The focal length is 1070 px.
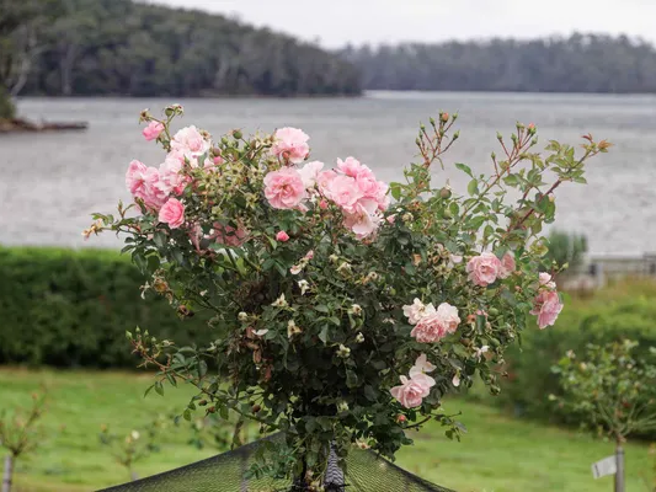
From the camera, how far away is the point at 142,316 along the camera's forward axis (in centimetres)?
1206

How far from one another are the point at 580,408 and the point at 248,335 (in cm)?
480

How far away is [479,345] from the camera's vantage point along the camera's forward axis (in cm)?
250

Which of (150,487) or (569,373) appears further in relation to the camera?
(569,373)

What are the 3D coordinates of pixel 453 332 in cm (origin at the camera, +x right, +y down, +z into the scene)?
(28, 19, 237)

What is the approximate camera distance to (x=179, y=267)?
8.22ft

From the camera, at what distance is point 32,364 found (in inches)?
484

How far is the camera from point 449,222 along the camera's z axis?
2521mm

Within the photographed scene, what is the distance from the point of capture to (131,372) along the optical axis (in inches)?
481

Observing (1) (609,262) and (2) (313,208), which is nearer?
(2) (313,208)

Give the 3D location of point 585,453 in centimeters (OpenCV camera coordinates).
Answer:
(224, 181, 928)

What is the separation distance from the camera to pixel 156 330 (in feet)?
40.0

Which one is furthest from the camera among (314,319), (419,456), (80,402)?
(80,402)

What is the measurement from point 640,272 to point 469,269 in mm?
15908

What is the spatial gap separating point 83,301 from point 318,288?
1021 cm

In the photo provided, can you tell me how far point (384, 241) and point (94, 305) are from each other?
10095 mm

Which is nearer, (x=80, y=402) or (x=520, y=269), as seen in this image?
(x=520, y=269)

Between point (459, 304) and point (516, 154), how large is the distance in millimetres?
420

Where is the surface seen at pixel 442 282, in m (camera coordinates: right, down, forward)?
(0.26, 0.08, 2.44)

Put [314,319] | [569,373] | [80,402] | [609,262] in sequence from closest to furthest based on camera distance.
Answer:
[314,319]
[569,373]
[80,402]
[609,262]

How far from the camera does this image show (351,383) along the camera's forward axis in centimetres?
236

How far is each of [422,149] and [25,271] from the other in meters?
10.2

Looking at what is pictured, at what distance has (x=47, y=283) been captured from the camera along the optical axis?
12.1 meters
